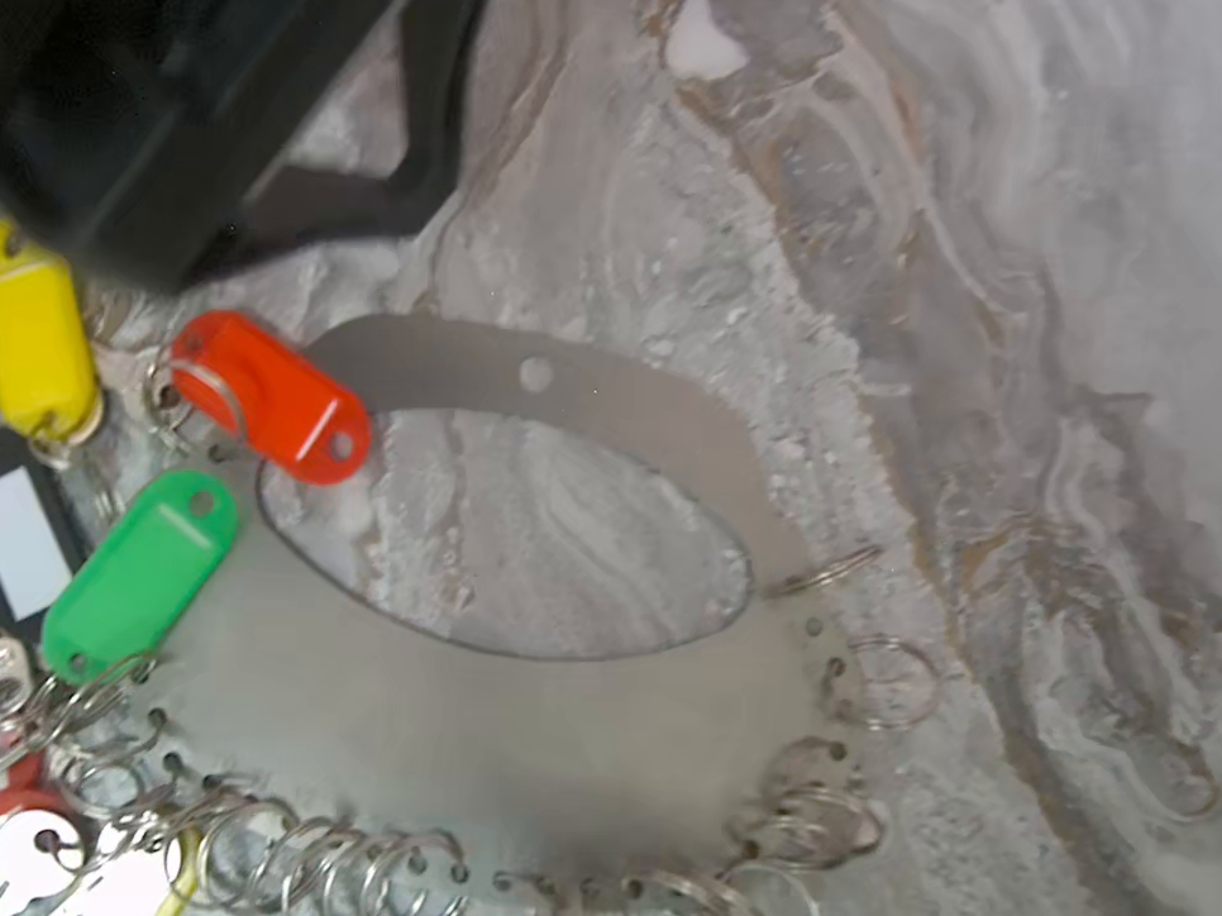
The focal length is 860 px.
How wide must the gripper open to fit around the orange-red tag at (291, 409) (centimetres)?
2 cm or so.
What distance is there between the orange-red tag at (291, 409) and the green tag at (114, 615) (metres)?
Straight line: 0.06 m.
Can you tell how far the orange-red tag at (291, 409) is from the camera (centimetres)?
19 cm, roughly.
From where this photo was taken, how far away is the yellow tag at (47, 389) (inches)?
Depth: 7 in.
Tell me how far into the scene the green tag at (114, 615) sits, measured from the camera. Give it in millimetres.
Approximately 179 mm.
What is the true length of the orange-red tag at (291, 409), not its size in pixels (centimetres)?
close to 5 cm
